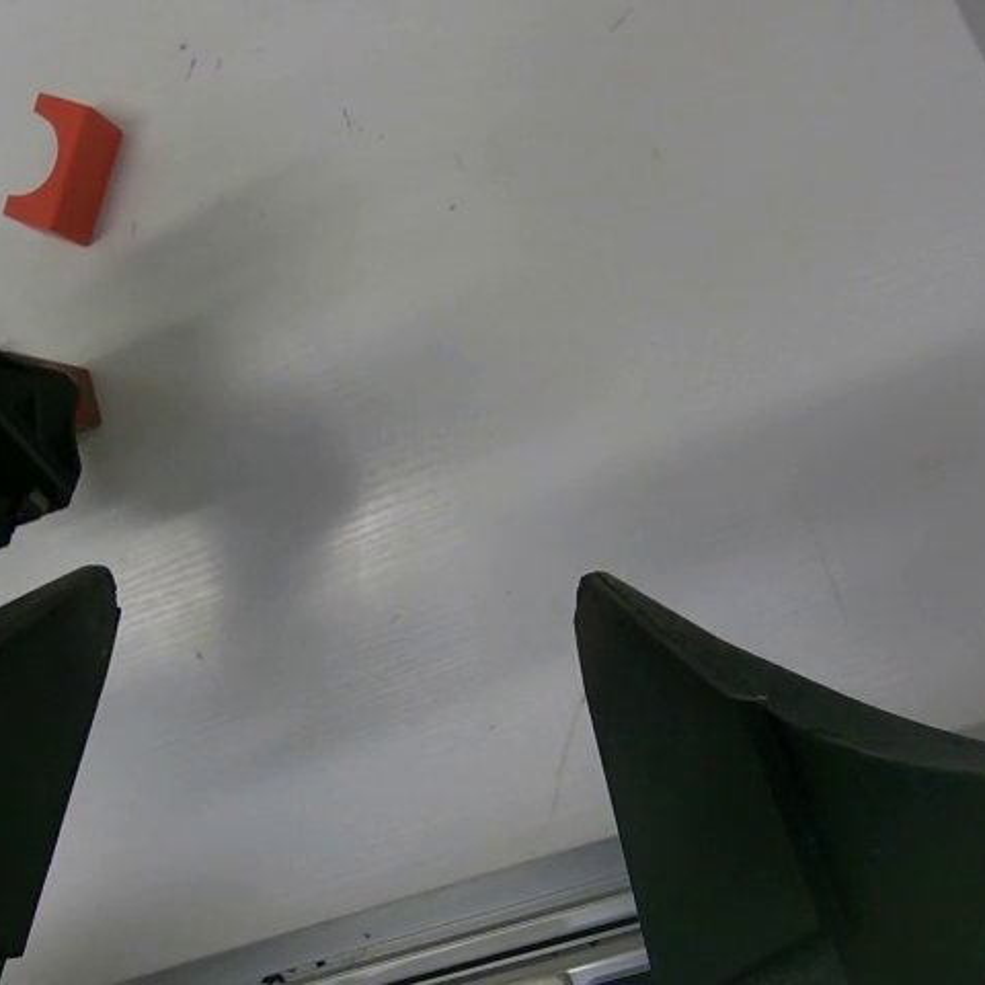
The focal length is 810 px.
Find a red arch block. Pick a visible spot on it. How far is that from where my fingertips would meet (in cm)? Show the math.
Where the fingertips would meet: at (341, 590), depth ≈ 14.9 cm
Red arch block: at (64, 206), depth ≈ 37.4 cm
Ahead = object depth − fingertip depth = 37.4 − 14.9 = 22.5 cm
Right of the fingertips ≈ -13.9 cm
Down from the fingertips ≈ -15.0 cm
Distance = √(ahead² + right² + down²) = √(22.5² + (-13.9)² + (-15.0)²) = 30.4 cm
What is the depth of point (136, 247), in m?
0.393
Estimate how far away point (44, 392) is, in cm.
32.8
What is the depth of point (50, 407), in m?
0.328
